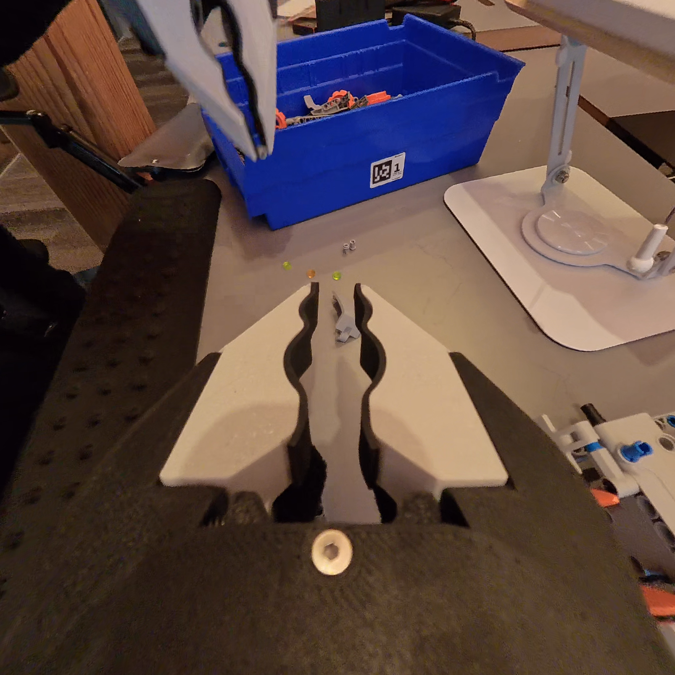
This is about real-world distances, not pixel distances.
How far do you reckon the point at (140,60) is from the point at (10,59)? 3695 millimeters
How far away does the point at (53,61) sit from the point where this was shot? 460 millimeters
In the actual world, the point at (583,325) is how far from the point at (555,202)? 151 millimeters
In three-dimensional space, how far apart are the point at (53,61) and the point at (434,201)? 577 millimeters
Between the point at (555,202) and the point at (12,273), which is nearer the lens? the point at (12,273)
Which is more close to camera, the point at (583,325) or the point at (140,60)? the point at (583,325)
